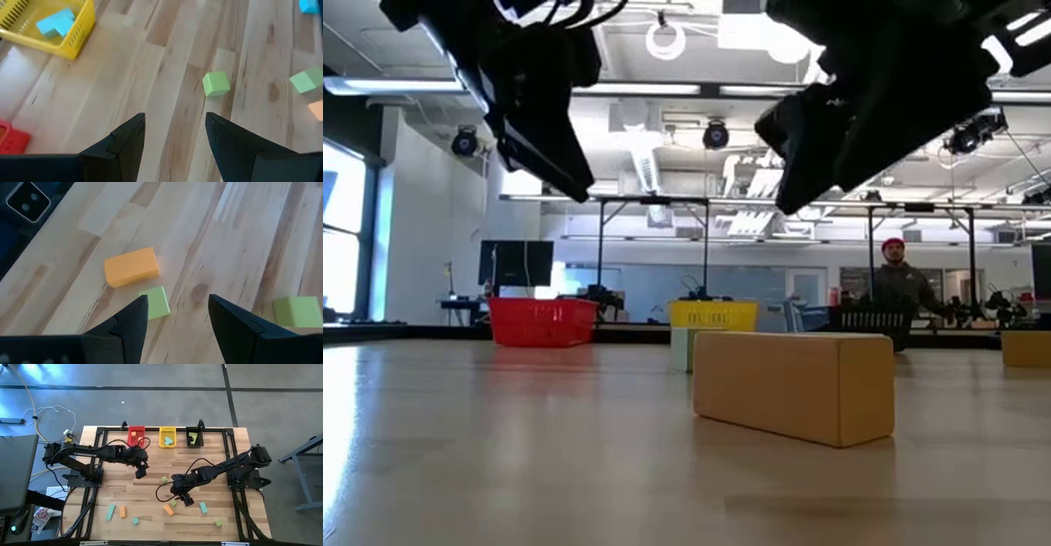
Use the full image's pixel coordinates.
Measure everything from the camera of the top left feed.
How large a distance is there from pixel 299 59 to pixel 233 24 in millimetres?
138

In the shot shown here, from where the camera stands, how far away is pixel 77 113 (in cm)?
24.6

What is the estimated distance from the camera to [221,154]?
3.29 inches

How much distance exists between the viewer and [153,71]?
276 mm

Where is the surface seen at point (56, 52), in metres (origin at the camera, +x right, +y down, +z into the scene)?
(-0.167, -0.062, 0.256)

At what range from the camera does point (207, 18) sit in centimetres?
31.8

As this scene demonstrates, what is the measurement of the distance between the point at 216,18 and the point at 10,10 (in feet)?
1.202

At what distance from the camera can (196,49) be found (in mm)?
294

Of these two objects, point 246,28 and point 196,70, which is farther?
point 246,28

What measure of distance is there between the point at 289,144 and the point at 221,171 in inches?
9.17

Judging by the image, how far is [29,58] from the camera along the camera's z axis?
0.272 m

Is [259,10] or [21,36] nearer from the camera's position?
[21,36]

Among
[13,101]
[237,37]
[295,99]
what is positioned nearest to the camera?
[13,101]

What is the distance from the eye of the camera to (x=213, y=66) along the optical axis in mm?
285

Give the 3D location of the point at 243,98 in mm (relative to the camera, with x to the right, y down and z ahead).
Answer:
(133, 11, 267)

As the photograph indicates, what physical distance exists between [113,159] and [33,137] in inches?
9.80

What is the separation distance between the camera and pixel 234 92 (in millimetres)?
271
